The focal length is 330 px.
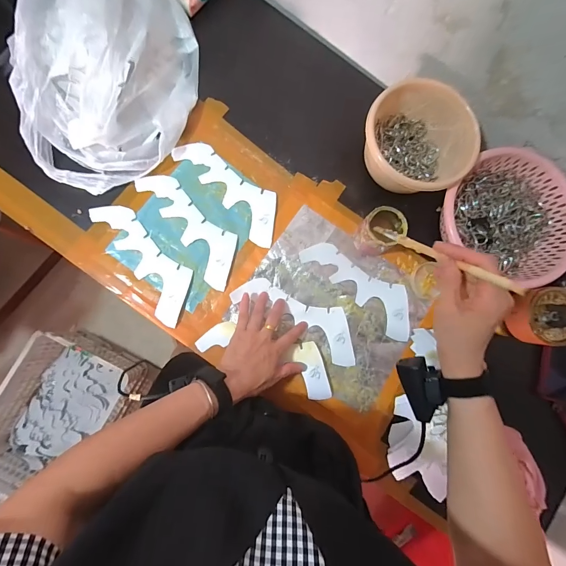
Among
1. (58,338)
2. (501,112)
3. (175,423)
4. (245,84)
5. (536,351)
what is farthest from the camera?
(58,338)

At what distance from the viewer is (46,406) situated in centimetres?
104.0

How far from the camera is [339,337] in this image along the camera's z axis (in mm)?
547

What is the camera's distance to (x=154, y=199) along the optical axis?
53.3 cm

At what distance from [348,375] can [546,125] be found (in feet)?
1.63

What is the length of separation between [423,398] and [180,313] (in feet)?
1.19

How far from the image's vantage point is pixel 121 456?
29.1 cm

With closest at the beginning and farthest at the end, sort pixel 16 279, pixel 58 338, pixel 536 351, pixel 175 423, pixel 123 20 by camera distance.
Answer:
pixel 175 423 → pixel 123 20 → pixel 536 351 → pixel 58 338 → pixel 16 279

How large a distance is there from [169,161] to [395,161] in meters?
0.38

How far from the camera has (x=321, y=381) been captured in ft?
1.73

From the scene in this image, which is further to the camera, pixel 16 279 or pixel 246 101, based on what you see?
pixel 16 279

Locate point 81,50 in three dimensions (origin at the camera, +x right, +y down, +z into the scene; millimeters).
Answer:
(-286, -329, 457)

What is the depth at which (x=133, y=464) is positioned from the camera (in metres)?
0.29

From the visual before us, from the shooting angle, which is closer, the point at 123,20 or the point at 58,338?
the point at 123,20

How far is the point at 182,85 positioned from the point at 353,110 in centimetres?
33.0

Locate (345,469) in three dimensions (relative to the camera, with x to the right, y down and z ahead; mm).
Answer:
(75, 228, 403)

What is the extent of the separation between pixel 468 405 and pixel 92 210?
580 millimetres

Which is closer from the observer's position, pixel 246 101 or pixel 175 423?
pixel 175 423

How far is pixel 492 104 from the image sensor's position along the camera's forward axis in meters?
0.52

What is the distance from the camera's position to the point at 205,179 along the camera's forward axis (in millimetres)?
546

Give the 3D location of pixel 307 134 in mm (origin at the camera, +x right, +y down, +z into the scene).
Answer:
(51, -314, 693)

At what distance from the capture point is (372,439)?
0.54 metres

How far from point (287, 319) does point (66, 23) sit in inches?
20.57
